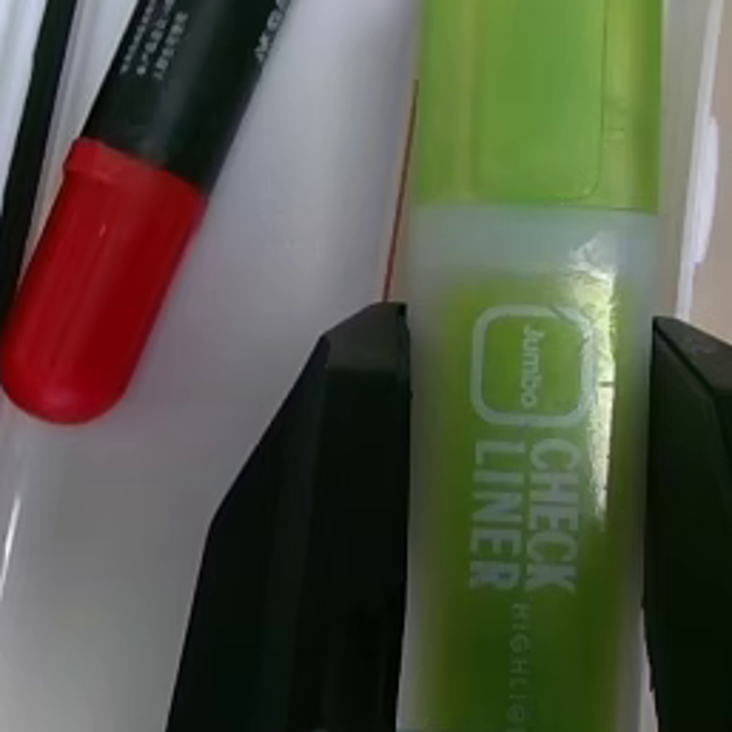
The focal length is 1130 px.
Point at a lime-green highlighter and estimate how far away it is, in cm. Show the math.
Pixel: (534, 291)
Opposite edges: (412, 333), (648, 345)
Apparent size = sqrt((648 - 412)^2 + (345 - 333)^2) = 236 px
True size ≈ 2.3 cm
Depth = focal length * true size / apparent size = 1130 * 2.3 / 236 = 11.0 cm
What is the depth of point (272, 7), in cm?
14.4
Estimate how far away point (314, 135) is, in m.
0.149
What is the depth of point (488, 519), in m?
0.104
